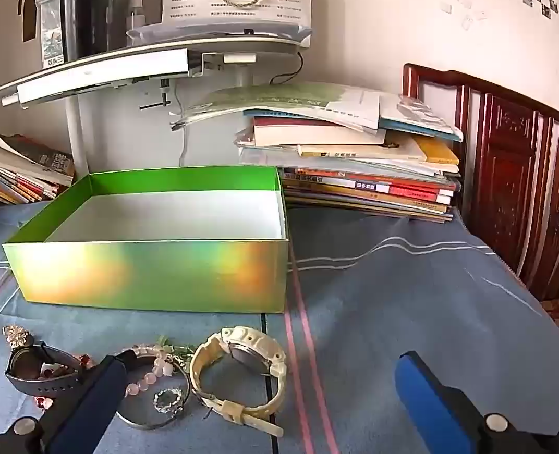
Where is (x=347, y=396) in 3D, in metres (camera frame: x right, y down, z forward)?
(0.048, 0.115, 0.195)

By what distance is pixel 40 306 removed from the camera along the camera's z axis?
25.5cm

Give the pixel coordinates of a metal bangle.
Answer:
[155, 416]

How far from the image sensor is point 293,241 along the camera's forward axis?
0.37 meters

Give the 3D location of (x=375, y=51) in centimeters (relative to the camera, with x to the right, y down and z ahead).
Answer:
(20.1, -36.8, 57.6)

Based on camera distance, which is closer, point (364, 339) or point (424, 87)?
point (364, 339)

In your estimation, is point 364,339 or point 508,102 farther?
point 508,102

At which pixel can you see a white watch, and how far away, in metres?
[241, 369], 0.215 metres

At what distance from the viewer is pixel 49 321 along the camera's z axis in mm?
238

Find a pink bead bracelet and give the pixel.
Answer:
(158, 375)

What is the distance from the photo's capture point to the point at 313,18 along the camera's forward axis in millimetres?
540

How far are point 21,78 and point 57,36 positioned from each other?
145 millimetres

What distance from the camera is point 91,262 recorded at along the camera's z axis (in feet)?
0.77

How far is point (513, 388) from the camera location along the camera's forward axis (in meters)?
0.19

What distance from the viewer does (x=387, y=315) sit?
0.27m

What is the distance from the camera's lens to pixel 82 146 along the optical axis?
55.2cm

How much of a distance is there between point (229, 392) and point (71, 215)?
0.32 meters

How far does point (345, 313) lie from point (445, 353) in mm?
95

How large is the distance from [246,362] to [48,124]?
709 mm

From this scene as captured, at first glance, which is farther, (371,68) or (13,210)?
(371,68)
